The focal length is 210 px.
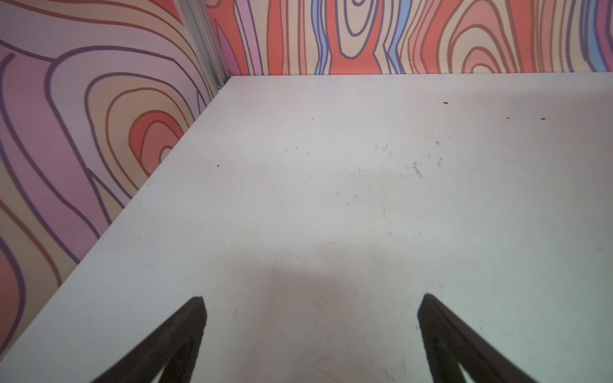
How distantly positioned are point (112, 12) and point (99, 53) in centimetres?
5.3

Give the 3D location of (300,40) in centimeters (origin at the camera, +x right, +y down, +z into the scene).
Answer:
(-1.2, -24.8, 38.3)

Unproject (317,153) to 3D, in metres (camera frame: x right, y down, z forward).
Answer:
(0.013, -0.039, 0.257)

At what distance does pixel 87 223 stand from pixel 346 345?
312 mm

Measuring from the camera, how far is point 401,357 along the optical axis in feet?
0.441

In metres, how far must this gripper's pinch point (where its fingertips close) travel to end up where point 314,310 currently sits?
0.068

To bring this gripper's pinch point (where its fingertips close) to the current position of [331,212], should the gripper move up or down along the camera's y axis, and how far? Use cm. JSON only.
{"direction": "up", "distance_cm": 2.9}

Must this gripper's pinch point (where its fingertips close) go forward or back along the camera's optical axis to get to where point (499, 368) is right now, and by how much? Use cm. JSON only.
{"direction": "back", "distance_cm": 3.6}

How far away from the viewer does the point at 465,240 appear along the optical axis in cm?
17.6

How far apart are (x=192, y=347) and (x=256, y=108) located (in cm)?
30.6

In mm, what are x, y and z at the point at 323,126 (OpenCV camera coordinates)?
(22, -78, 289)

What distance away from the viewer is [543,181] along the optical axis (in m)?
0.203

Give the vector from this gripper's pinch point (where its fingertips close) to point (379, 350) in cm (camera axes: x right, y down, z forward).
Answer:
(4.6, 4.7, 4.3)

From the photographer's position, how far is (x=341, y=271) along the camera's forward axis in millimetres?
171

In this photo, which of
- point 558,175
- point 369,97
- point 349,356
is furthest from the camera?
point 369,97

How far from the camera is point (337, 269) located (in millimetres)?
171

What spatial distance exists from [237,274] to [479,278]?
18.5 centimetres

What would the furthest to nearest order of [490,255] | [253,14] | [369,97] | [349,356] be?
[253,14]
[369,97]
[490,255]
[349,356]

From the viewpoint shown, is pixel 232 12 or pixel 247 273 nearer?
pixel 247 273

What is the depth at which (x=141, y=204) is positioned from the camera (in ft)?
0.767

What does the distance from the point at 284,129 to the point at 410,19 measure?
26.2 cm

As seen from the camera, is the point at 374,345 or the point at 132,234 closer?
the point at 374,345

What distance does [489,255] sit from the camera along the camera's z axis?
16.7 centimetres

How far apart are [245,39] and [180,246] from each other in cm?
36.9

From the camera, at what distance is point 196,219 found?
0.214 meters

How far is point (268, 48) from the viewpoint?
402 millimetres
